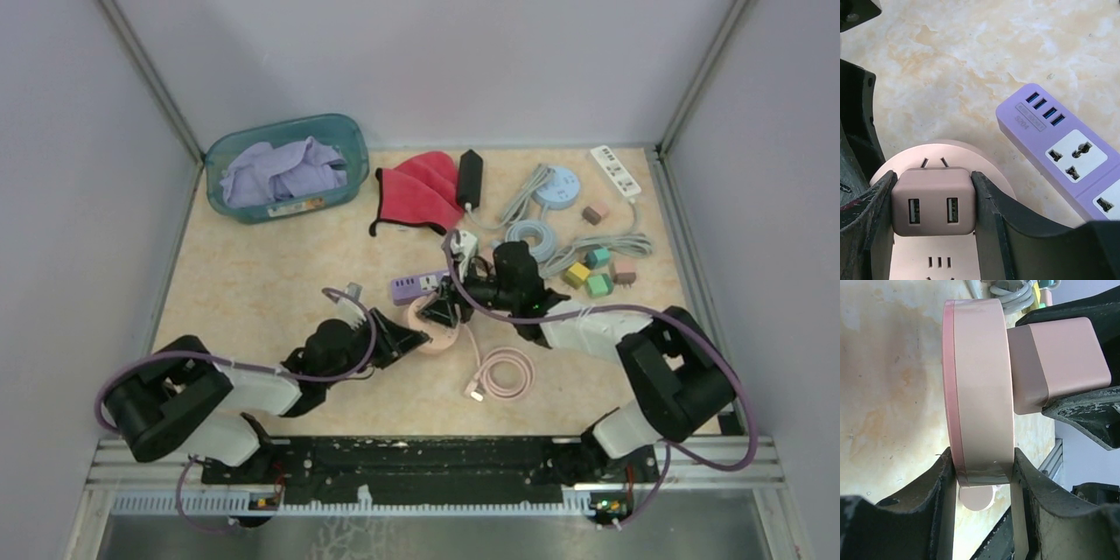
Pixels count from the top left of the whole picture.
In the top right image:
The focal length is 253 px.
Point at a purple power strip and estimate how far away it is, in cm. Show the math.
Position in the image: (1084, 161)
Opposite edges: (1064, 198), (1109, 145)
Span in the image = √((1109 − 1064)² + (198 − 145)²) = 70 px
True span ≈ 5.4 cm
Depth = focal length × true span / span in the image = 253 × 5.4 / 70 = 19.5 cm
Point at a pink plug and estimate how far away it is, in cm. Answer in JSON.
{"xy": [931, 201], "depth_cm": 11.6}
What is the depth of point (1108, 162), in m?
0.190
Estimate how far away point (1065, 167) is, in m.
0.199
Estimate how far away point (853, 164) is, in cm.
16.2
